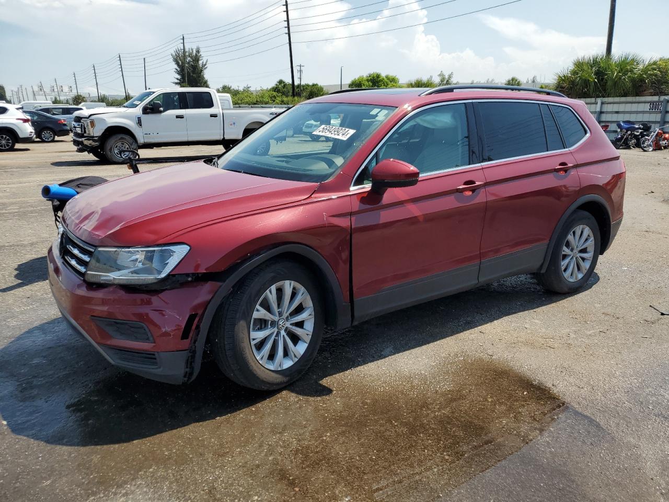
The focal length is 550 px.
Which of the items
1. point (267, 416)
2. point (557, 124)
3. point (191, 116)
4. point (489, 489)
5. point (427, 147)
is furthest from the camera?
point (191, 116)

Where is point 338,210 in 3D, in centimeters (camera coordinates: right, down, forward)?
(3, -25, 338)

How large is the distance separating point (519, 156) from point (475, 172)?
0.60 metres

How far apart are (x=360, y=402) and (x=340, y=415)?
0.63 feet

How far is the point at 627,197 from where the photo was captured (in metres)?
10.2

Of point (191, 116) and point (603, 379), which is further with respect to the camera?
point (191, 116)

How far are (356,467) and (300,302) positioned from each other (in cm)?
103

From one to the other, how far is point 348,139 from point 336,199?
587mm

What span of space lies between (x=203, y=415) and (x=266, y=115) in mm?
15345

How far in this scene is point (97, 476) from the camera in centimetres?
256

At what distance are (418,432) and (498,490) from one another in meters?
0.54

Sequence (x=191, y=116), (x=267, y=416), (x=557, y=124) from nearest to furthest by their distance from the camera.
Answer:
(x=267, y=416)
(x=557, y=124)
(x=191, y=116)

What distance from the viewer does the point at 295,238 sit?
3.16m

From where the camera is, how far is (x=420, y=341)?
414 centimetres

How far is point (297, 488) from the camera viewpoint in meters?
2.52

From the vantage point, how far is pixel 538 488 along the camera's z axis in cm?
256

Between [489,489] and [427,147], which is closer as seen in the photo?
[489,489]

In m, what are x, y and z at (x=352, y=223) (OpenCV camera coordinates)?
(0.11, -0.17, 3.41)

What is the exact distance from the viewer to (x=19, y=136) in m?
19.7

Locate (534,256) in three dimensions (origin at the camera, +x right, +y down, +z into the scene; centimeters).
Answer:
(169, 5, 464)

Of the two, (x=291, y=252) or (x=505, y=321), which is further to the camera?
(x=505, y=321)

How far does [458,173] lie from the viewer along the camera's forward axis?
400cm

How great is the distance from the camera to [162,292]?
9.25 ft
